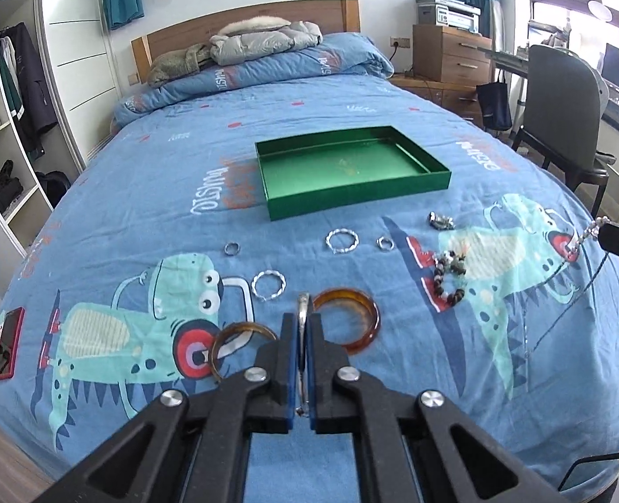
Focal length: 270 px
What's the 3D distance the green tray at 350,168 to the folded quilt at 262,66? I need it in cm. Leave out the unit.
108.9

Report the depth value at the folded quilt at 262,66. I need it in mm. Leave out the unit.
1138

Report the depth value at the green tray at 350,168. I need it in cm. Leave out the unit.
46.3

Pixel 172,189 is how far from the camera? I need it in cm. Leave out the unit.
47.4

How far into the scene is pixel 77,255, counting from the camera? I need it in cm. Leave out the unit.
37.6

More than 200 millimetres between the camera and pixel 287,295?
yes

